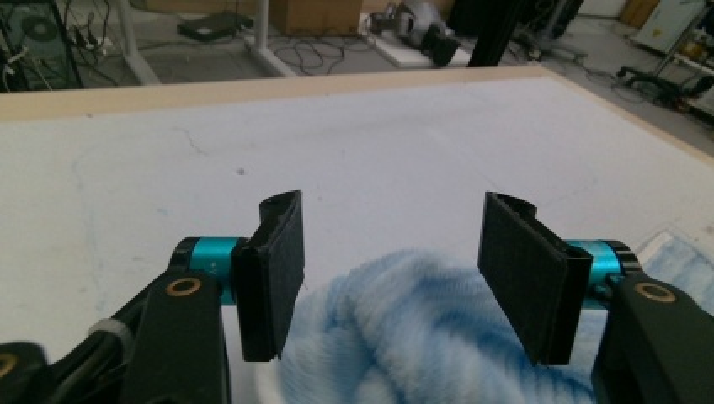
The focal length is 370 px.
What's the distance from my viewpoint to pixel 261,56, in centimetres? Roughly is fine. 175cm
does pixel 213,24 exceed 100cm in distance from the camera Yes
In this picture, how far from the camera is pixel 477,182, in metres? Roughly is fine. 0.30m
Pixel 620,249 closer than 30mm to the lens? No
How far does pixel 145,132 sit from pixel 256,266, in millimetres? 240mm
